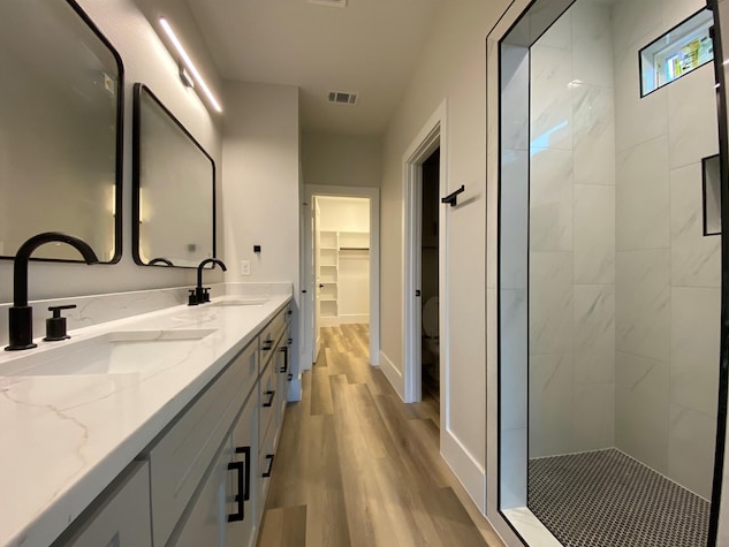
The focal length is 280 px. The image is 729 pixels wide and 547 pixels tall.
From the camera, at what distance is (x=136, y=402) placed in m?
0.39

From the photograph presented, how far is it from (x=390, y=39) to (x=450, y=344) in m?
2.05

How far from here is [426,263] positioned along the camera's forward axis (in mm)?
3337

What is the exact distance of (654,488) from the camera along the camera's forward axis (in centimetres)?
140

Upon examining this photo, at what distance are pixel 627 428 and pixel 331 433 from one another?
5.83 ft

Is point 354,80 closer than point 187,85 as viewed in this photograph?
No

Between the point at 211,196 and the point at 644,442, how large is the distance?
10.3 feet

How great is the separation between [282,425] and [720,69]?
95.9 inches

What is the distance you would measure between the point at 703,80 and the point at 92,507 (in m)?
2.42

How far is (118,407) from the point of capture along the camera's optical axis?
38 cm

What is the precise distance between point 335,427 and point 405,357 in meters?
0.77

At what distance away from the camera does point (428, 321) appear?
120 inches

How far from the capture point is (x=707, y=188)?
4.34ft

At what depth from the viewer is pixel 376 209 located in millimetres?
3279

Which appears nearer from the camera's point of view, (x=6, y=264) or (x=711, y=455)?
(x=6, y=264)

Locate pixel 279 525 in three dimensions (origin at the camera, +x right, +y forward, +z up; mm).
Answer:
(-364, 1222, -1081)

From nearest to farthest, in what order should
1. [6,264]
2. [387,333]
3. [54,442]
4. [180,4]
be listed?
[54,442]
[6,264]
[180,4]
[387,333]

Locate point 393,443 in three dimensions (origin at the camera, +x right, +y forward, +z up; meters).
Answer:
(0.18, 1.80, -1.08)

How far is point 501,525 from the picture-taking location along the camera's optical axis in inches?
46.0

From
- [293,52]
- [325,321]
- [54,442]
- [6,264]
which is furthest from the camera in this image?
[325,321]

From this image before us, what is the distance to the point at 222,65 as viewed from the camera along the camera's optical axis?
85.6 inches

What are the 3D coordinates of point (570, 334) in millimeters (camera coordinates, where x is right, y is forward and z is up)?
(1195, 1638, -354)

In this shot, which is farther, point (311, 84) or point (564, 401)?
point (311, 84)
